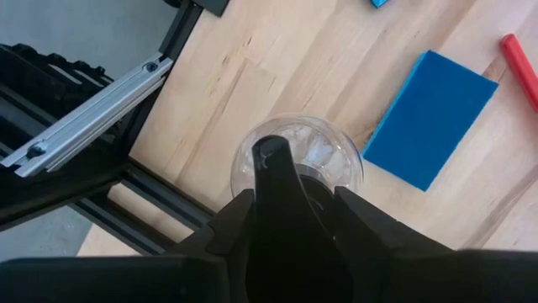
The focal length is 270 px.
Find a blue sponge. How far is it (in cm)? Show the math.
Location: (430, 119)
Endpoints: (396, 175), (462, 65)
Size in the image = sqrt((462 - 396)^2 + (175 - 65)^2) = 128 px
Real size ≈ 10.3 cm
Depth = focal length * real size / size in the image = 270 * 10.3 / 128 = 21.7 cm
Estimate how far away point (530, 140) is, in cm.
23.2
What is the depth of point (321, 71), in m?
0.245
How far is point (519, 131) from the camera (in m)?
0.232
